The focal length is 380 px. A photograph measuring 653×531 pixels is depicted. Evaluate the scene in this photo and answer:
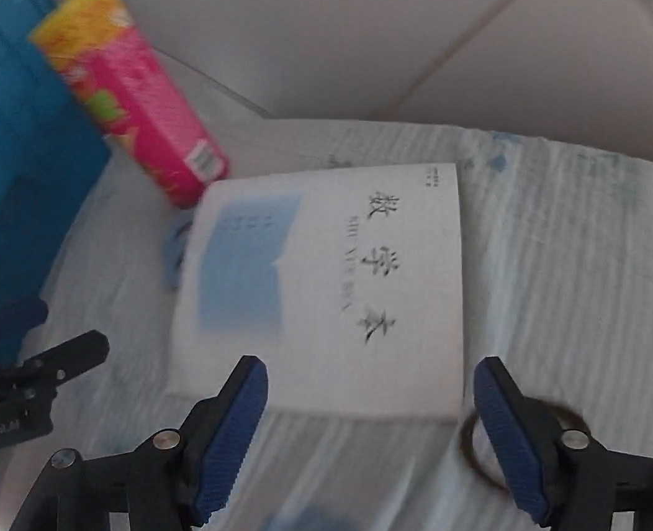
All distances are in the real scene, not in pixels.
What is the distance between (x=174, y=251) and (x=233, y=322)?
10.3 cm

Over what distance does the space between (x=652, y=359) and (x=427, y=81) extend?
326mm

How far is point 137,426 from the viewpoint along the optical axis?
0.763 ft

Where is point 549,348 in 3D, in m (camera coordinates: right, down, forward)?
(0.112, 0.043, 0.167)

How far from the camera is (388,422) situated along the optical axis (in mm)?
180

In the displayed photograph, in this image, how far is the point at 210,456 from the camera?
0.07 m

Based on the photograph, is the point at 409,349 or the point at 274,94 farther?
the point at 274,94

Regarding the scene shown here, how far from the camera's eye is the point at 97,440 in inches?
9.42

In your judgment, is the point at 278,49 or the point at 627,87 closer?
the point at 627,87

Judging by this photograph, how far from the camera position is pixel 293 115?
19.07 inches

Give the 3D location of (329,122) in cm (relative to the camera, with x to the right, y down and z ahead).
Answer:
(0.1, -12.5, 31.9)

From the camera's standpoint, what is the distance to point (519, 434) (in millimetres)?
73

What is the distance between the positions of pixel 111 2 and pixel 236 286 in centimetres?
21.7

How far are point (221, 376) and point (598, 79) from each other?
15.23 inches

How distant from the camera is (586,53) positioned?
0.23m

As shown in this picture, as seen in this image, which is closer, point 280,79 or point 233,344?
point 233,344

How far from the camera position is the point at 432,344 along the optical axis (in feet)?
0.62

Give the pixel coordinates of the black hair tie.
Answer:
(568, 418)
